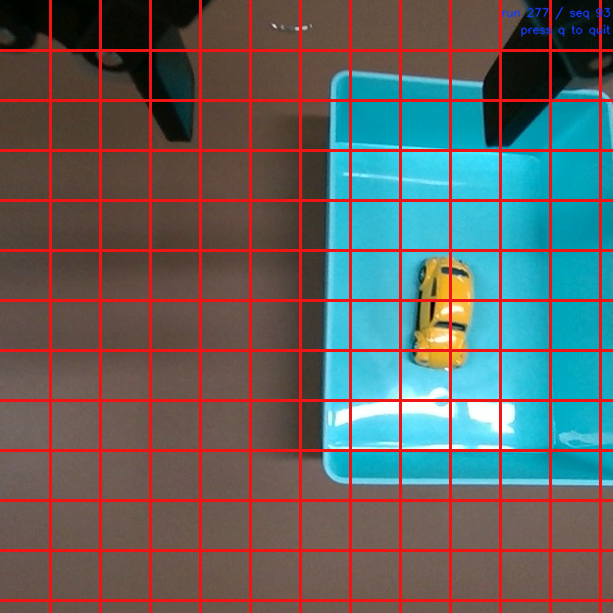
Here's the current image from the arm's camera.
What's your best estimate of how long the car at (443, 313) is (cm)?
~10.3 cm.
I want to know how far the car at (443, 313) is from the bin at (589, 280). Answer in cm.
~12.9 cm.
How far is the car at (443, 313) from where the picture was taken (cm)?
~44.2 cm.
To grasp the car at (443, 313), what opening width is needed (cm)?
~4.6 cm.
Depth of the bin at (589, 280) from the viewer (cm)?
~43.0 cm.
